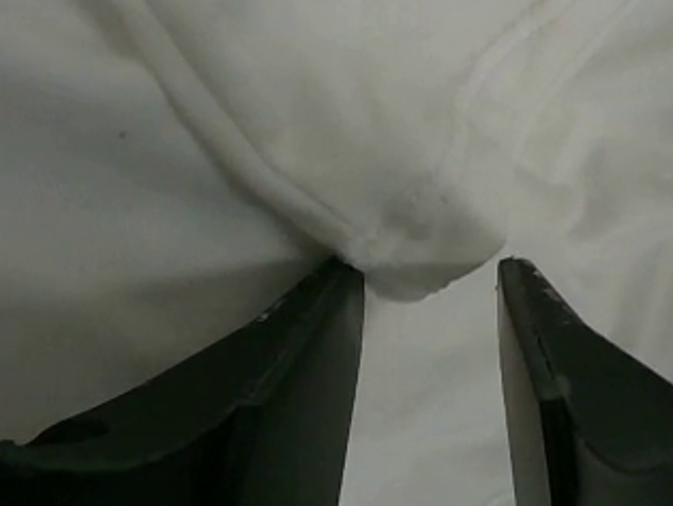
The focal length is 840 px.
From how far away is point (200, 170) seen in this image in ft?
0.421

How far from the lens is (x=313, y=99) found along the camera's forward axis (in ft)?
0.438

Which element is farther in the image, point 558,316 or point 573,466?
point 558,316

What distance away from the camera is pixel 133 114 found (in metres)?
0.119

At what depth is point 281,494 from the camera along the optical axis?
9.4 cm

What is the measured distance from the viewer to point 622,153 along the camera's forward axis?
7.78 inches

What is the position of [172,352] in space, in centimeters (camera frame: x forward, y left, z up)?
(13.8, 2.5, -1.5)

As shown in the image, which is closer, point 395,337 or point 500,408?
point 395,337

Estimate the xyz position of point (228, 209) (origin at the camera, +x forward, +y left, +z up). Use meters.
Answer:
(0.134, 0.016, 0.007)

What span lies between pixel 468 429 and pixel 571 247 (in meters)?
0.050

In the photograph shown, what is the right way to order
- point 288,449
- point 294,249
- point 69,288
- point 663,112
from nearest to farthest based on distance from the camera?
point 288,449
point 69,288
point 294,249
point 663,112

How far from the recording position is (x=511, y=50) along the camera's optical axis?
0.161 m

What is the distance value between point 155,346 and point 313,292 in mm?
27

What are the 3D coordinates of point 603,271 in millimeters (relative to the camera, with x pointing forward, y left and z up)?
(210, -69, -5)

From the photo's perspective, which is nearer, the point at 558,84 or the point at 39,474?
the point at 39,474

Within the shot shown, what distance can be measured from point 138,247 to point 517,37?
84 millimetres

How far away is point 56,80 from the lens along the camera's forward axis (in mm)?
111

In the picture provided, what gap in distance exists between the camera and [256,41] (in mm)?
123

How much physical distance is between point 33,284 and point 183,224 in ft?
0.073

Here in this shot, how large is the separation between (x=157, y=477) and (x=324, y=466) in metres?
0.067

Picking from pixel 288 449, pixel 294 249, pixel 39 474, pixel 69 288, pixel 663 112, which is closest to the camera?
pixel 39 474

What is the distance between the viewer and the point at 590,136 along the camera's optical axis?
18.7 centimetres

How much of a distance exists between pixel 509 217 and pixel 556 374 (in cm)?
9.1
